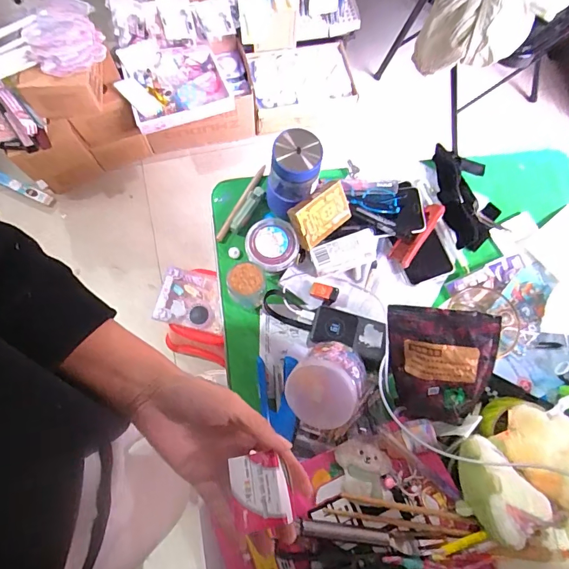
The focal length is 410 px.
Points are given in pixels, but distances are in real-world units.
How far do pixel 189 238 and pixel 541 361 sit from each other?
1117 millimetres

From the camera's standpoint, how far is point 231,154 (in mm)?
1471

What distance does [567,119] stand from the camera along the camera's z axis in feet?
5.63

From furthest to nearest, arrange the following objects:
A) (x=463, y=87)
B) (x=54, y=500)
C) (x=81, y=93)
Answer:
(x=463, y=87)
(x=81, y=93)
(x=54, y=500)

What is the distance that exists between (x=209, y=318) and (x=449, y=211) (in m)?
0.63

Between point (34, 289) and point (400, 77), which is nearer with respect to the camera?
point (34, 289)

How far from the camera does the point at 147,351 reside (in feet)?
1.10

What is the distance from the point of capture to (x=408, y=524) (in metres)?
0.47

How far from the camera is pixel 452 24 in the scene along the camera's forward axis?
4.074 ft

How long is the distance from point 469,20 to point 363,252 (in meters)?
1.08

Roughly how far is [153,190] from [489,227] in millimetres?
1099

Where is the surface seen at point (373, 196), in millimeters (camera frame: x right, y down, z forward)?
(133, -132, 607)

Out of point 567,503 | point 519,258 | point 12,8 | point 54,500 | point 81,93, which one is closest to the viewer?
point 54,500

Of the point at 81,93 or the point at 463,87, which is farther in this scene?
the point at 463,87

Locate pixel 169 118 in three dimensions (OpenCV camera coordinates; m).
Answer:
(-0.336, -0.482, 1.184)

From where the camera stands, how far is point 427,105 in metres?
1.37

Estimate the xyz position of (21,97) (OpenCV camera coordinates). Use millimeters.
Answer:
(-717, -509, 1110)

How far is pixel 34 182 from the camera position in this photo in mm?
1317

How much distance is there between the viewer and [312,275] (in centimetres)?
60.0

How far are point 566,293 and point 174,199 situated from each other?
1.16 metres

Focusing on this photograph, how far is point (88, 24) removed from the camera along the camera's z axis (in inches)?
43.96

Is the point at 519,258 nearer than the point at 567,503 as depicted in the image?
No

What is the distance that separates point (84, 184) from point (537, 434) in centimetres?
142.8
